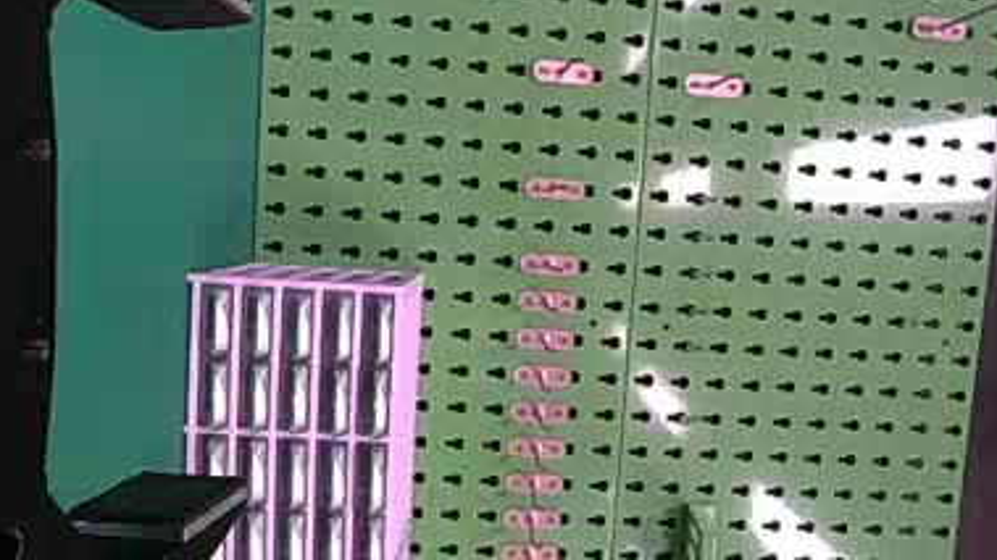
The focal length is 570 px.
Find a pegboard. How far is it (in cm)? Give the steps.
Location: (769, 214)
Opposite edges: (259, 244), (987, 244)
Span in pixels = 987 - 259 = 728 px
True span ≈ 98.4 cm
Depth = focal length × true span / span in pixels = 570 × 98.4 / 728 = 77.0 cm
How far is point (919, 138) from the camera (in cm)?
77.1
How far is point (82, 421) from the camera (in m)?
0.451
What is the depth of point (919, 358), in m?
0.793
